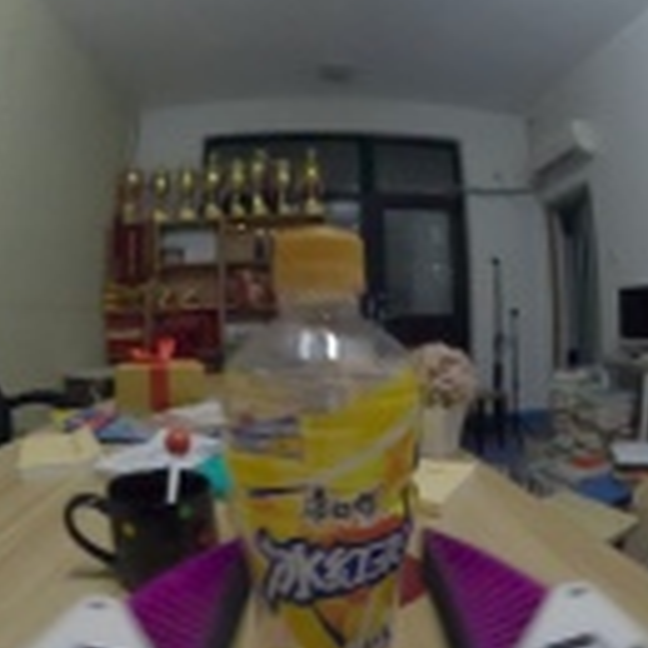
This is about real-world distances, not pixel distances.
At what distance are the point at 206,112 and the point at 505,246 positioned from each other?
2.963 metres

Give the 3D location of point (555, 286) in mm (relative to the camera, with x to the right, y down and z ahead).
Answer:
(2106, -385, 3588)

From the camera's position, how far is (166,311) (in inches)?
128.98

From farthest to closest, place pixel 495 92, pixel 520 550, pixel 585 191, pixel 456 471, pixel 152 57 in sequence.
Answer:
pixel 495 92 > pixel 585 191 > pixel 152 57 > pixel 456 471 > pixel 520 550

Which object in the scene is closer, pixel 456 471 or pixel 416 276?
pixel 456 471

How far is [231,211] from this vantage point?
333.7 cm

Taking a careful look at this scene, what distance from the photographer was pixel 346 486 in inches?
4.33

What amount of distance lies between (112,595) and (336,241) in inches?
11.53

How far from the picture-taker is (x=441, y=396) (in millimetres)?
573

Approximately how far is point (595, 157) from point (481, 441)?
2.438 meters

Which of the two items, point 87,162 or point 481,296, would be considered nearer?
point 87,162

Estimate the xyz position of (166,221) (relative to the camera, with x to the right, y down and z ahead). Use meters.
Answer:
(-1.247, -0.835, 3.269)

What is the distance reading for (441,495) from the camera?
0.406m

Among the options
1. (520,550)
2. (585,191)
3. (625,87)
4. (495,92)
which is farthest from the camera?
(495,92)

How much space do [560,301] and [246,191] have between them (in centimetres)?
288.1

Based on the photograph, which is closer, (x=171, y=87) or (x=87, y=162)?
(x=87, y=162)

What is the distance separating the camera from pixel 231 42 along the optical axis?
263.5 cm

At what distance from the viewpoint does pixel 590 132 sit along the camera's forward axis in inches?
102.78

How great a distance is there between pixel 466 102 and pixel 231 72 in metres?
2.099

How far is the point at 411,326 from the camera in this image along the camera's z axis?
3.664 metres

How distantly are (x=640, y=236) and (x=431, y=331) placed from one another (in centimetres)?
194.3

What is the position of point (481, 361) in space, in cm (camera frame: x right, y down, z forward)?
(138.2, 31.0, 366.9)

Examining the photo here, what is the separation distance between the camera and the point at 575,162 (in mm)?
2916
